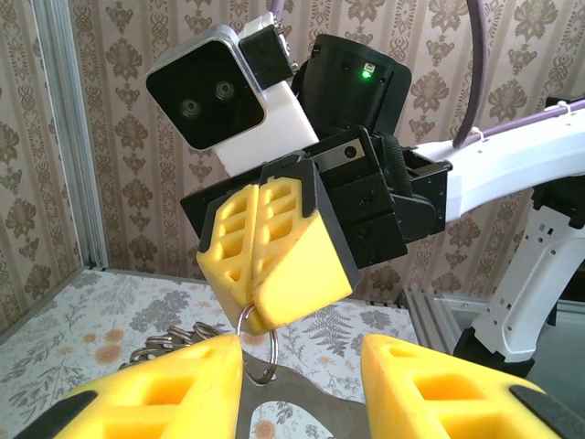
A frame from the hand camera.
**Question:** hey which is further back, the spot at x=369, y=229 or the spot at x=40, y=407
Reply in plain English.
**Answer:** The spot at x=40, y=407 is further away.

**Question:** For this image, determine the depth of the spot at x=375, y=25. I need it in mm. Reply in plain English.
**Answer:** About 603mm from the camera.

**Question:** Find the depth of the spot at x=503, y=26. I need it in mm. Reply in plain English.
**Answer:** Around 590mm.

